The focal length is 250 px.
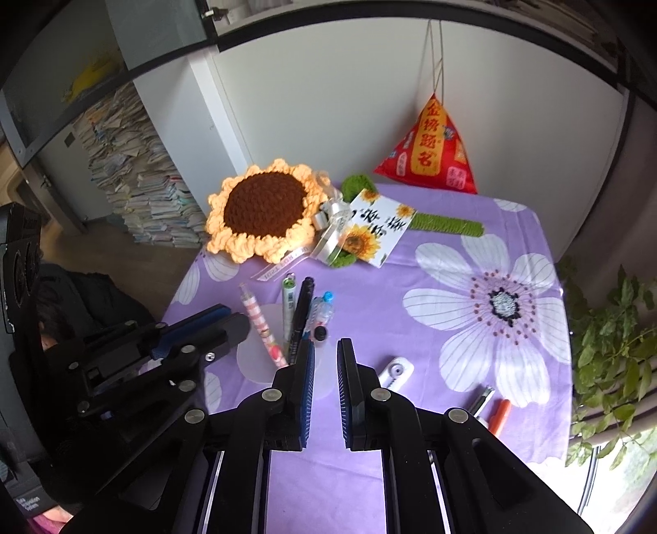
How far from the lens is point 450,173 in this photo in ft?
1.287

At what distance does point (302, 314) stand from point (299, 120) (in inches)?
21.66

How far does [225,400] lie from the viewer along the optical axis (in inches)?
10.10

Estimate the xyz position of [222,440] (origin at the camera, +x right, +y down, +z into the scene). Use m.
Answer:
(-0.032, 0.049, 0.062)

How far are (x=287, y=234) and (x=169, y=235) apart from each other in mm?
1191

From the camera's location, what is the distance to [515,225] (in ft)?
1.062

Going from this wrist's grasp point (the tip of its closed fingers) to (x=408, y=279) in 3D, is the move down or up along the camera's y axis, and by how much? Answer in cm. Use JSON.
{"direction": "up", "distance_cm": 3.8}

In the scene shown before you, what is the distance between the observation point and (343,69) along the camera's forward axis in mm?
399

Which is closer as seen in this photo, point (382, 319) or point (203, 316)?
point (203, 316)

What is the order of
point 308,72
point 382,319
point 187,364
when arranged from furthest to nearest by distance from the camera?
1. point 308,72
2. point 382,319
3. point 187,364

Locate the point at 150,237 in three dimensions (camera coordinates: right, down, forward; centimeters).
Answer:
(-108.4, -26.5, 126.9)

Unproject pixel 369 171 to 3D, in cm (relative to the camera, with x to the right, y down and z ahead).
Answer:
(11.4, -28.8, 61.9)

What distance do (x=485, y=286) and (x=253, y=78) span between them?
0.644 m

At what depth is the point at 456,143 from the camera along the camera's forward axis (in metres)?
0.378

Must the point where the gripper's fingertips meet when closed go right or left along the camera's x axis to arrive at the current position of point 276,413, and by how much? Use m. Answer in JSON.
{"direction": "left", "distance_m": 0.017}

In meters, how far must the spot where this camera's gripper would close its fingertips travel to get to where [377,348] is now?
0.153

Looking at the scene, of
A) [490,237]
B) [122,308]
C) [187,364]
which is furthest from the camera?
[122,308]

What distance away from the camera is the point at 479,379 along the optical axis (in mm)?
222

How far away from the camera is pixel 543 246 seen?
0.291 meters

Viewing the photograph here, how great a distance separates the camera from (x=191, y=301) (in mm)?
350

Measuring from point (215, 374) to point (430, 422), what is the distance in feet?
0.924

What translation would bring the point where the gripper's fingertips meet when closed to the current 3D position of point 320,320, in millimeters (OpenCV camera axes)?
(-4, -14, 10)

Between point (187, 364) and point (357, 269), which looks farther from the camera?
point (357, 269)

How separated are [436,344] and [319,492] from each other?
0.202 metres

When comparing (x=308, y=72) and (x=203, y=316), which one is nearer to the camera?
(x=203, y=316)

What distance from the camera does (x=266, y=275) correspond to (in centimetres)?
33.2

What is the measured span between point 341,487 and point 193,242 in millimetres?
1285
